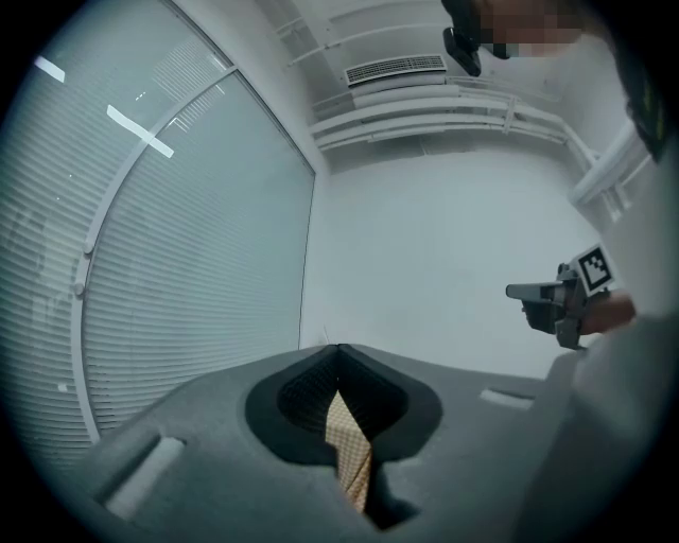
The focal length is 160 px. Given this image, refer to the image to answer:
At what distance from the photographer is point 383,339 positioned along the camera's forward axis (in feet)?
3.75

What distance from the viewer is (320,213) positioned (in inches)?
58.09

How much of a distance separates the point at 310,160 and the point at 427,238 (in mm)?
1271

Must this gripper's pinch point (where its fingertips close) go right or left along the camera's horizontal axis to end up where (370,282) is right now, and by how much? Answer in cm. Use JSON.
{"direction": "right", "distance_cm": 23.8}

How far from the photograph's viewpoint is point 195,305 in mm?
473

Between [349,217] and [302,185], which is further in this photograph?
[349,217]

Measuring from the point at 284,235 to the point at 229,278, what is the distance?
0.47m

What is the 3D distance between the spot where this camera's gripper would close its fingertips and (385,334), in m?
1.18

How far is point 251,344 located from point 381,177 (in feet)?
5.89

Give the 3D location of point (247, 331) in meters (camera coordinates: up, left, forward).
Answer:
(-0.306, 0.453, 0.685)

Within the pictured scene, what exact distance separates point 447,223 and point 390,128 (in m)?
1.09

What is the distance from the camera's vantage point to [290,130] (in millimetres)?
1030

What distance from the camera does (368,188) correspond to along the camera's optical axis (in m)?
1.54

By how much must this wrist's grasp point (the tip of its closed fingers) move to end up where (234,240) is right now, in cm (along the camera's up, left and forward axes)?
(18.7, 50.2, 55.2)

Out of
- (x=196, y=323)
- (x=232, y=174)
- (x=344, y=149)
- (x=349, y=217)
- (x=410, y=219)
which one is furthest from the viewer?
(x=344, y=149)

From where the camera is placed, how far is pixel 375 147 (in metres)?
1.67

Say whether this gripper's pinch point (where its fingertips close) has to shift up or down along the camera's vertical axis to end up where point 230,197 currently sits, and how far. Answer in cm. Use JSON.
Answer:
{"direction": "up", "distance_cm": 38.9}

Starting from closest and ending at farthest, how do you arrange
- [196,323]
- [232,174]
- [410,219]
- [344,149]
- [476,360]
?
1. [196,323]
2. [232,174]
3. [476,360]
4. [410,219]
5. [344,149]

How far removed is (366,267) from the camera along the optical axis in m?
1.34

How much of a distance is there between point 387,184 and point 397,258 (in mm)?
801

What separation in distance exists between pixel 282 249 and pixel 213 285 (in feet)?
1.61

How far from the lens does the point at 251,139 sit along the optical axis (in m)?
0.71

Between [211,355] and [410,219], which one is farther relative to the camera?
[410,219]

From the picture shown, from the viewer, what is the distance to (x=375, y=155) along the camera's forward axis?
1.63 metres

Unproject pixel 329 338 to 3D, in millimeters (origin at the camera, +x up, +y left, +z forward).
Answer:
(-596, 97, 1285)

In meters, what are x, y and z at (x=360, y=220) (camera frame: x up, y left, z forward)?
(0.462, -0.183, 1.472)

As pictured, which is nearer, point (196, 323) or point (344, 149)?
point (196, 323)
